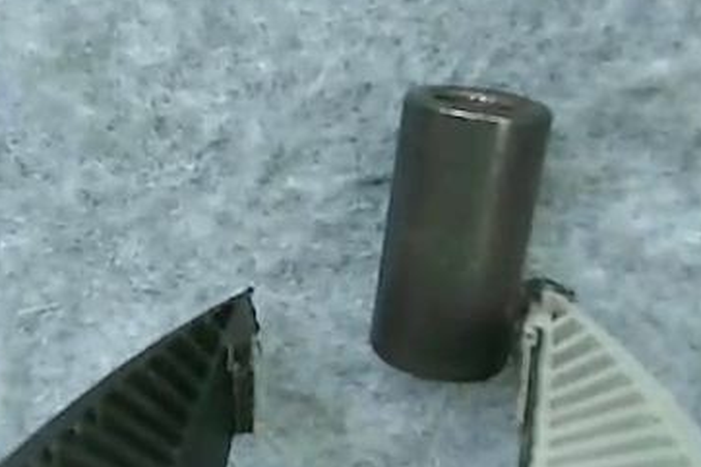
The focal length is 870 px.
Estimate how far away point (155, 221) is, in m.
0.151
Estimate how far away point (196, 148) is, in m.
0.146
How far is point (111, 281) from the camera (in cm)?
15.5
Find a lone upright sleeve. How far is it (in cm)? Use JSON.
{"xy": [459, 235], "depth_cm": 12.4}
